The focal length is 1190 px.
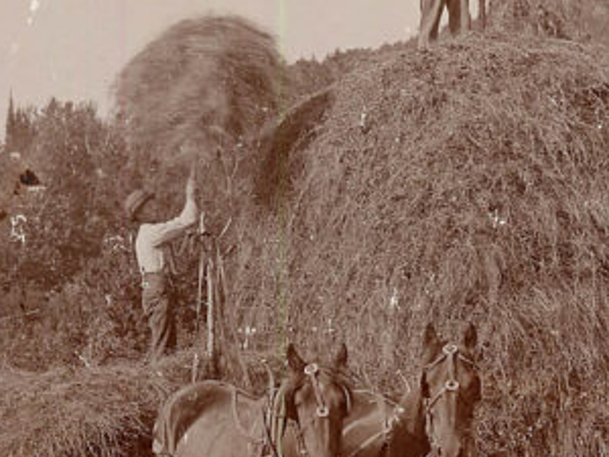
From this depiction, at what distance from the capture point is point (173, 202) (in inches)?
687

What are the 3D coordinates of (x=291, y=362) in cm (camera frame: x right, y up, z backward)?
(-9, -88, -778)

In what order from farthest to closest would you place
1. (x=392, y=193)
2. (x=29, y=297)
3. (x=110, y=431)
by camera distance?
(x=29, y=297), (x=392, y=193), (x=110, y=431)

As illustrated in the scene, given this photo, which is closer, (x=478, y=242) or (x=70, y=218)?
(x=478, y=242)

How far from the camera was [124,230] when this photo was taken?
21329 mm

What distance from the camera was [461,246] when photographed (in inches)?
422

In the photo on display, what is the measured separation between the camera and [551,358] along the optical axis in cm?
1061

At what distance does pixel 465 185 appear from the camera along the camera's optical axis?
431 inches

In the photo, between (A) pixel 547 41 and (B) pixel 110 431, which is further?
(A) pixel 547 41

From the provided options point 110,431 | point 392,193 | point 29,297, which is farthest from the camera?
point 29,297

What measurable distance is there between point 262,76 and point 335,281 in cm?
296

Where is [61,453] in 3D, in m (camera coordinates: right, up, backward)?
(-1.86, -1.73, -9.11)

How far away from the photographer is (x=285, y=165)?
12529mm

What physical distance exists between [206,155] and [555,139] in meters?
3.84

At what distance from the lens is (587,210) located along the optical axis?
35.9ft

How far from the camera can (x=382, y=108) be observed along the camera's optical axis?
1179cm

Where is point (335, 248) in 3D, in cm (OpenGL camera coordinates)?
(31, -20, -1153)

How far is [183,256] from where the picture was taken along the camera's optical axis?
15.7 metres

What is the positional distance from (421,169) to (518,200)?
0.94 m

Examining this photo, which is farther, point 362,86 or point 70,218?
point 70,218

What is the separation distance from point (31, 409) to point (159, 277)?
9.09ft

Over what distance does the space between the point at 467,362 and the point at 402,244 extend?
354 centimetres

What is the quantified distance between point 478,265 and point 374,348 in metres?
1.21
